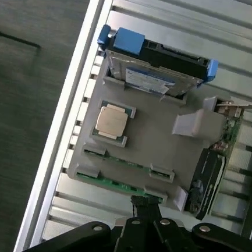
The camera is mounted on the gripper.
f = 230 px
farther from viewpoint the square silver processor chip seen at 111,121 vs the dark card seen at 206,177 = The square silver processor chip
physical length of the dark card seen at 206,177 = 92 millimetres
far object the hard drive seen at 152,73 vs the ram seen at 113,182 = The ram
